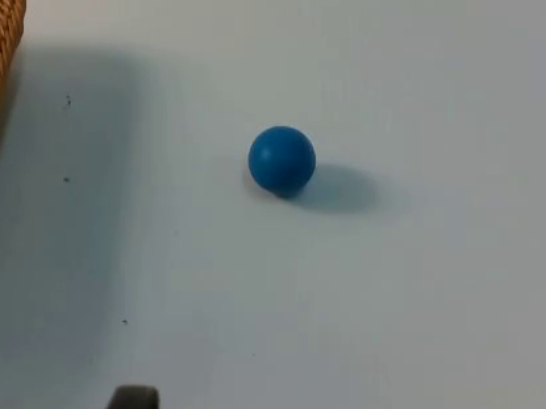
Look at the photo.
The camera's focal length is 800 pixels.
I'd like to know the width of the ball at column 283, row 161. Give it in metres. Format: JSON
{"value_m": 0.042}
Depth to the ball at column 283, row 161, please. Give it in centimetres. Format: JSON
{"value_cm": 48.1}
